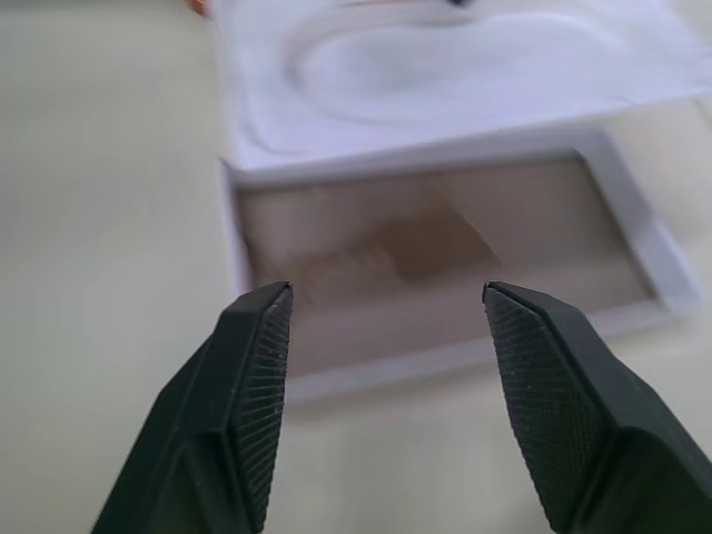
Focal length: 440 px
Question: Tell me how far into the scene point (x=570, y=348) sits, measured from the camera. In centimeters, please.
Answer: 6.6 cm

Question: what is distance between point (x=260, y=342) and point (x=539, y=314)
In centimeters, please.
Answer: 4.7 cm

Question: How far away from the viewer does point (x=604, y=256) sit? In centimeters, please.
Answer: 21.6 cm

